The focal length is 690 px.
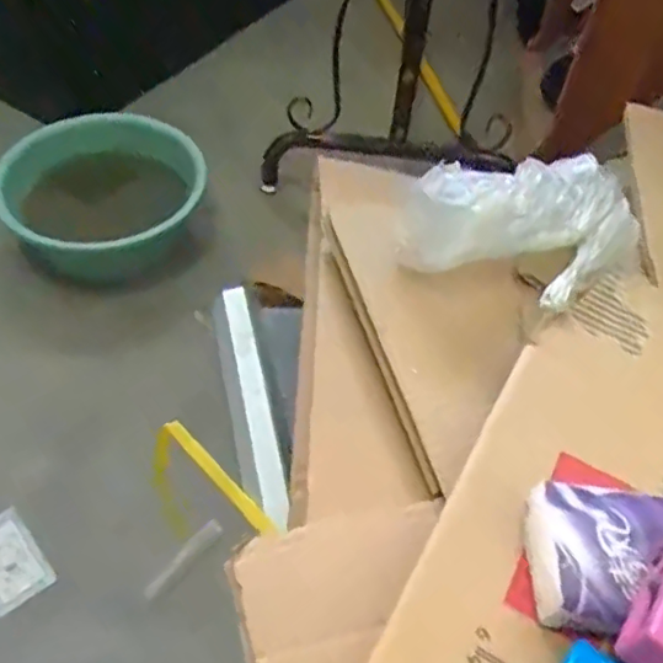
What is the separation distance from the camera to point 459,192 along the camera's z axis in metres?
0.383

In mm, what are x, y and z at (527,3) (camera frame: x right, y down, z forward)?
(326, -547, 1186)

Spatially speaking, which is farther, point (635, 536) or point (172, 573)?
point (172, 573)

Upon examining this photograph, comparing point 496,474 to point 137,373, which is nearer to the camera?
point 496,474

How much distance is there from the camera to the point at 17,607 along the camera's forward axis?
83.4cm

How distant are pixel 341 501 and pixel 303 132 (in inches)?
39.93

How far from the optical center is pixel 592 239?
442 millimetres

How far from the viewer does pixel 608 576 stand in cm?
26.7

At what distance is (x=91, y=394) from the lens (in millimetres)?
1013

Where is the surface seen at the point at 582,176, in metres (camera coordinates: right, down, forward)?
(0.172, -0.106, 0.484)

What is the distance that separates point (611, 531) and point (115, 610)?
2.495 feet

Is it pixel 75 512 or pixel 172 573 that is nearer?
pixel 172 573

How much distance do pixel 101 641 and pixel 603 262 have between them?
779 millimetres

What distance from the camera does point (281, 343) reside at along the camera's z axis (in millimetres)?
497

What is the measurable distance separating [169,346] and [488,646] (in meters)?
0.812

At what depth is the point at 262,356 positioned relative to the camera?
485 mm

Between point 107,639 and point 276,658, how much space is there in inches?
27.79

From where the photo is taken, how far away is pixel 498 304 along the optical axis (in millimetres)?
435

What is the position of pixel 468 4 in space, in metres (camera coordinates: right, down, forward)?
(0.207, -0.495, 1.076)

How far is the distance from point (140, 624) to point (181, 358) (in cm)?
36.5

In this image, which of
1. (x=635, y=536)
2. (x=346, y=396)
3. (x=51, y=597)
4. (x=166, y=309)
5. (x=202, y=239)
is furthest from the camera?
(x=166, y=309)

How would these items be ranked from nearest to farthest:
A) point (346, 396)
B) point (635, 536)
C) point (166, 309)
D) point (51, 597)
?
point (635, 536) → point (346, 396) → point (51, 597) → point (166, 309)

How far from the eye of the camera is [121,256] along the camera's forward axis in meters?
1.172
